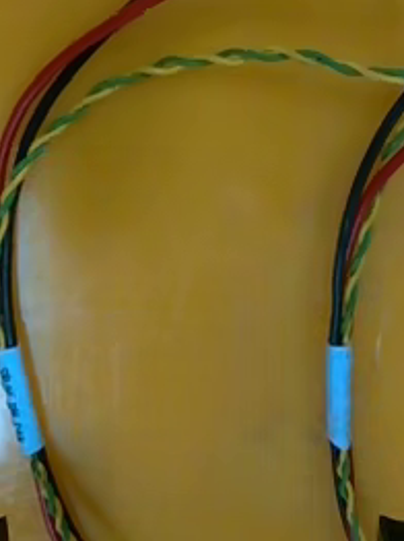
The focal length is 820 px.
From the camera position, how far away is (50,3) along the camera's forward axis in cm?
11.7

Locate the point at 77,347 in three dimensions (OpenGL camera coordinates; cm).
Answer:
(-2.2, -1.3, -14.9)

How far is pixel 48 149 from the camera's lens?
0.423 ft

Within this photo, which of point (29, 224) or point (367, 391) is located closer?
point (29, 224)

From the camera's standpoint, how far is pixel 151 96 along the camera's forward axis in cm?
12.6

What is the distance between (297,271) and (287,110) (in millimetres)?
30

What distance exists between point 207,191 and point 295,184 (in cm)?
1.5

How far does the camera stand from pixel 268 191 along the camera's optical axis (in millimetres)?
136

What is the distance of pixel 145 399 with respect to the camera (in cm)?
15.7

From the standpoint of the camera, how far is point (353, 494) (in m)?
0.169

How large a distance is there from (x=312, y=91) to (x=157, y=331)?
0.051 metres

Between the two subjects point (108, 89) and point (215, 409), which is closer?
point (108, 89)

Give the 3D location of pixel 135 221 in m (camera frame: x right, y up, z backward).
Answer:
(-0.011, 0.008, -0.137)

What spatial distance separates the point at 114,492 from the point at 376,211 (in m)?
0.076

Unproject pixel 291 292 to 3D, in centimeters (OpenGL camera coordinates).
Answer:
(1.6, -0.3, -14.7)

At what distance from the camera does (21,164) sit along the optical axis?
0.128 m

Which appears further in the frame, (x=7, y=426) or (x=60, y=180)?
(x=7, y=426)

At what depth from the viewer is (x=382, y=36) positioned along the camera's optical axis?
0.123 meters

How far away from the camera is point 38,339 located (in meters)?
0.148

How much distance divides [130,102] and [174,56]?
1.0cm
